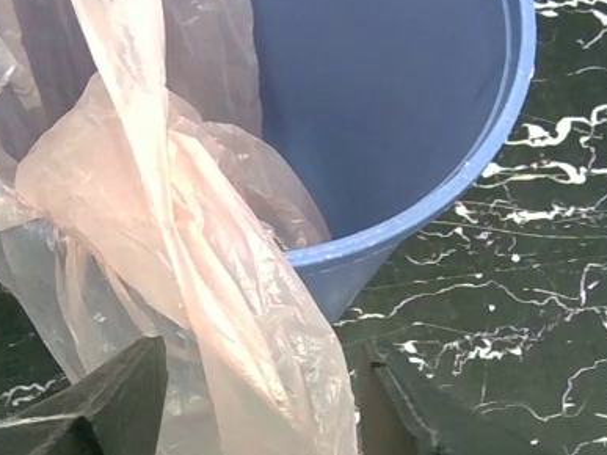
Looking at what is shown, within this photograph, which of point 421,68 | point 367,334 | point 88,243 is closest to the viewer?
point 88,243

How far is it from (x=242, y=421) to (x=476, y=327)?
38.1 centimetres

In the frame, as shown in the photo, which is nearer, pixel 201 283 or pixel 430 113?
pixel 201 283

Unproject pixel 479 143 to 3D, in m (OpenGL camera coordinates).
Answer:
(0.062, 0.029, -0.242)

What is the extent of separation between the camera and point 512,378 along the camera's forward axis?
1.619 ft

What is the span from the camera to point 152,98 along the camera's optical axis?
6.54 inches

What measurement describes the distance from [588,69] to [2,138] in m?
0.52

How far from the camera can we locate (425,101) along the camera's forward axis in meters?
0.34

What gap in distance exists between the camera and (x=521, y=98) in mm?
249

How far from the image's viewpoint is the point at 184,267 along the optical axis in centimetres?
15.6

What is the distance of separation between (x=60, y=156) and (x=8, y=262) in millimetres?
40

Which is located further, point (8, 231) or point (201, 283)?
point (8, 231)

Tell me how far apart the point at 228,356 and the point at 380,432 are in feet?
0.18

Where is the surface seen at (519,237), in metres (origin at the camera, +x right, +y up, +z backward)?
(0.173, -0.009, -0.546)

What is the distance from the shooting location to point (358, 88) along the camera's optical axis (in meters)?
0.41

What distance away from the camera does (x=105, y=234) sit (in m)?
0.17

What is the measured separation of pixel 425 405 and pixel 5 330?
1.400 feet

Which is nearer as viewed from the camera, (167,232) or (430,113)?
(167,232)

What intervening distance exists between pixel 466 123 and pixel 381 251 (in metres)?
0.09

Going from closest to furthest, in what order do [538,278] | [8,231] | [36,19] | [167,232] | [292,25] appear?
[167,232], [8,231], [36,19], [292,25], [538,278]

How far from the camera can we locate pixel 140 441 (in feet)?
0.39

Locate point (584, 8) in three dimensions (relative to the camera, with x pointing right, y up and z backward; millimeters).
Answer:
(268, 209, -667)

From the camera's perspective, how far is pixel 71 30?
0.33 m
